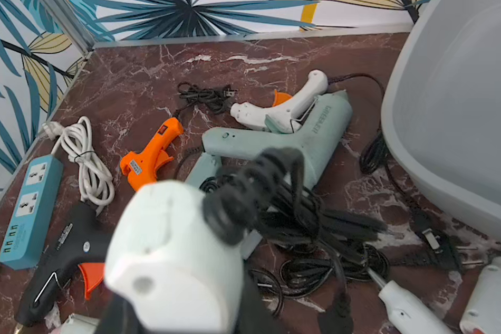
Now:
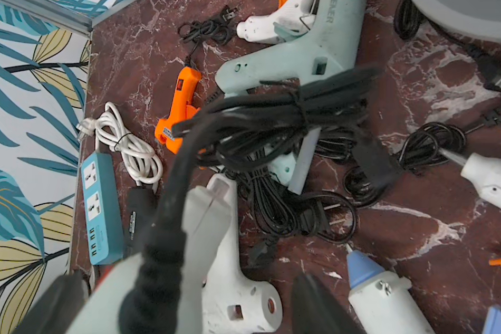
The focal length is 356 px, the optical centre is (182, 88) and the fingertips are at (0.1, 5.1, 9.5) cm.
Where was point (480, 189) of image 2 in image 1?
[390, 310]
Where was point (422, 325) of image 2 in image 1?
out of view
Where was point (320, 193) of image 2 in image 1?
[258, 270]
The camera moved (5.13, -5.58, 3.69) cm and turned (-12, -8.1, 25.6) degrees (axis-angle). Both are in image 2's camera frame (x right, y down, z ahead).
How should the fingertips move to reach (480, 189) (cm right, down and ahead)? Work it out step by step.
Match in image 1: (390, 310)
Lens distortion: small, but non-square pixels can throw off triangulation
Depth by eye ≈ 25.7 cm
Right of the camera ≈ 21.5 cm
Down from the camera ≈ 6.8 cm
From the fingertips = (right, down, depth) - fingertips = (21.5, 6.8, 25.7) - (0.1, 5.1, 9.5) = (21.4, 1.7, 16.2) cm
Between the fingers? no
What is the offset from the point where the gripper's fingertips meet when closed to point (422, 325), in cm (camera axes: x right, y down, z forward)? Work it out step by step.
Match in image 1: out of view, so can't triangulate
Depth by eye ≈ 25.3 cm
Right of the camera ≈ 17.1 cm
Down from the camera ≈ 15.7 cm
From the fingertips = (right, down, depth) - fingertips = (17.1, 15.7, 25.3) - (0.1, 5.1, 9.5) = (17.0, 10.6, 15.8) cm
Between the fingers? no
